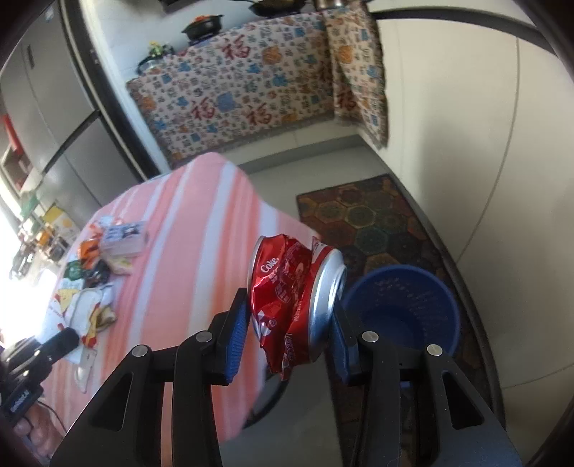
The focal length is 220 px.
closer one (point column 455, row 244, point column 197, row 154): Point column 455, row 244.
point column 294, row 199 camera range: 100.0 centimetres.
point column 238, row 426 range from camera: 14.4 centimetres.
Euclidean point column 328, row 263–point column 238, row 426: 17.9 centimetres.
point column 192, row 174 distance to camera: 41.6 centimetres.
